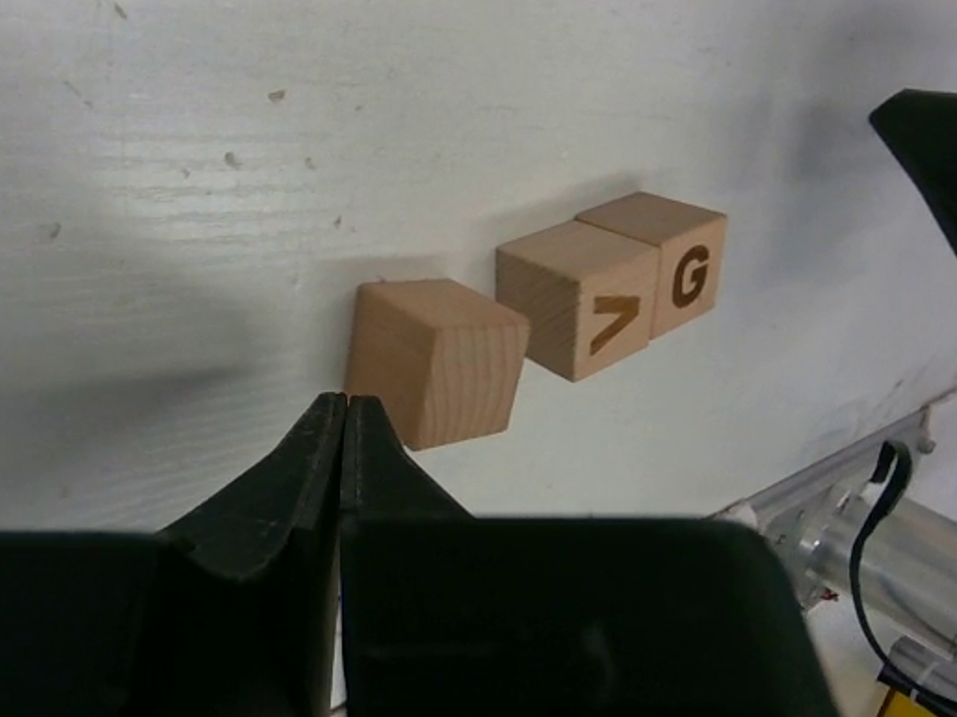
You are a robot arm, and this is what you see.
Reading this photo right to left, which comes first, the pale tan wooden block at 437,351 or the darker tan wooden block at 686,231?
[A] the darker tan wooden block
[B] the pale tan wooden block
A

For a person standing opposite the camera and facing it, which side of the darker tan wooden block at 686,231 is the pale tan wooden block at 437,351 on from their point of view, right or left?
[A] right
[B] left
A

If objects in the photo were listed from top to bottom, which of the darker tan wooden block at 686,231 or the pale tan wooden block at 437,351 would come earlier?
[A] the pale tan wooden block
[B] the darker tan wooden block
B

